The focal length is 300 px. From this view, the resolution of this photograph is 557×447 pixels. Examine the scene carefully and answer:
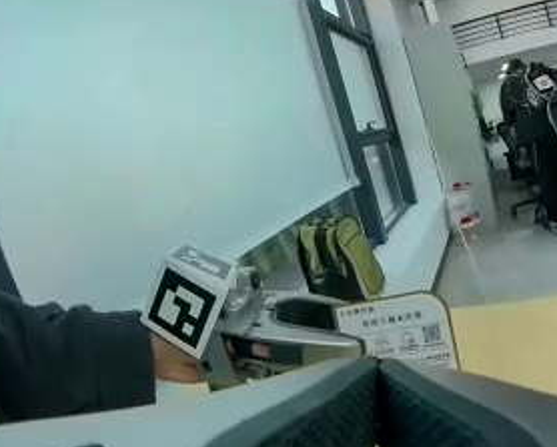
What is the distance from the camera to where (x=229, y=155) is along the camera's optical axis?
1110 mm

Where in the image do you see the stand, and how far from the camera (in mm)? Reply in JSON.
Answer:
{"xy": [399, 331], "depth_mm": 248}

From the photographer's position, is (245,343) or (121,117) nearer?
(245,343)

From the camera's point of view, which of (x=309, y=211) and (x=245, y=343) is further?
(x=309, y=211)

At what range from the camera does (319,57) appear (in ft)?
5.315

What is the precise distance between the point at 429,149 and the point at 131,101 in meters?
2.106

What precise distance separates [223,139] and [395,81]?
1784mm

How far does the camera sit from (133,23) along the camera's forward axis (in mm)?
859

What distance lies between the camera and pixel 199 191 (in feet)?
3.279

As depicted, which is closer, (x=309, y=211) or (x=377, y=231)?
(x=309, y=211)

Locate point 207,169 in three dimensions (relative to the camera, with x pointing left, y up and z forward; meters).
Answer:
(0.238, 0.175, 1.031)

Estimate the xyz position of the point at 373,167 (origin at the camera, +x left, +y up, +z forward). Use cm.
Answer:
(-66.8, 40.9, 208.1)

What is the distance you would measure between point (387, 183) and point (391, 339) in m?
2.178

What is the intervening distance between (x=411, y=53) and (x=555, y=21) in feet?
16.788

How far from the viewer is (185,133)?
38.75 inches

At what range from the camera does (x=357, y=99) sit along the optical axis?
6.473ft

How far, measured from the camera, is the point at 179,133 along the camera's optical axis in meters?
0.966

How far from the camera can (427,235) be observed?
1.691 m
